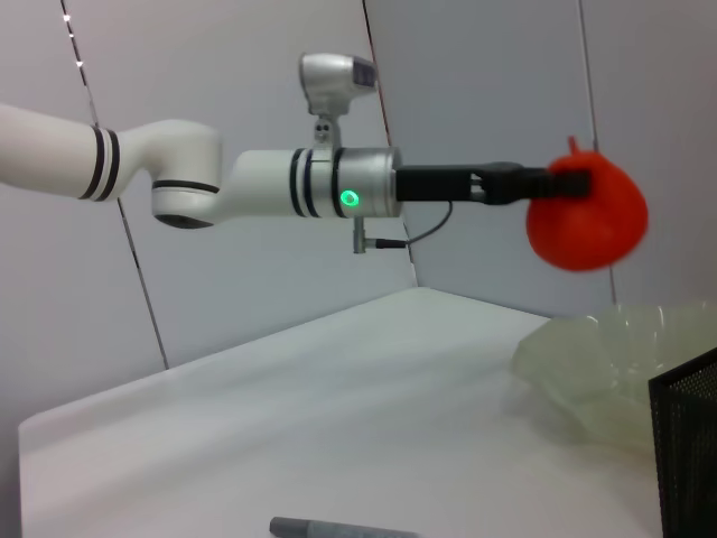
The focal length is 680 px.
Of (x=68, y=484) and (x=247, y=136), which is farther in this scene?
(x=247, y=136)

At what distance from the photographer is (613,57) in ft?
2.09

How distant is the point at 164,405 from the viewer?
800mm

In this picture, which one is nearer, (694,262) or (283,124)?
(694,262)

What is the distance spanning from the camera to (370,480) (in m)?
0.55

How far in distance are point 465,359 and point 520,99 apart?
0.976ft

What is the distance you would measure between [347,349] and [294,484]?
31.6cm

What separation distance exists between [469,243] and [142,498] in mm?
535

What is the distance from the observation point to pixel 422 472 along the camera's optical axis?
0.55 metres

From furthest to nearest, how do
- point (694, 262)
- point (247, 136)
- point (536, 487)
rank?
1. point (247, 136)
2. point (694, 262)
3. point (536, 487)

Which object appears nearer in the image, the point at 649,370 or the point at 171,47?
the point at 649,370

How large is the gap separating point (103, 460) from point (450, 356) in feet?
1.25

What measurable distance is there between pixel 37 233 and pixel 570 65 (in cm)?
65.5

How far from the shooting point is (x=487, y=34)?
778 millimetres

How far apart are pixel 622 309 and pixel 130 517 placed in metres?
0.48

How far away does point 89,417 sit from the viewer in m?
0.81

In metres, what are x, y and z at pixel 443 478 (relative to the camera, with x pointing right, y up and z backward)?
(0.060, -0.162, -0.532)

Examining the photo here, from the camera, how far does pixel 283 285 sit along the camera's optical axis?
39.45 inches

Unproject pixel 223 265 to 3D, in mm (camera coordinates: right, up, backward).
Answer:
(-201, 8, -958)

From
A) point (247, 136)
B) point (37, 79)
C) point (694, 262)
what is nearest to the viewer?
point (694, 262)

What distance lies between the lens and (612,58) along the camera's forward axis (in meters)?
0.64

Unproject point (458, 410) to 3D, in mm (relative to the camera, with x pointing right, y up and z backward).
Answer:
(87, -131, -635)

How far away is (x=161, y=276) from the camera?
92.4 centimetres
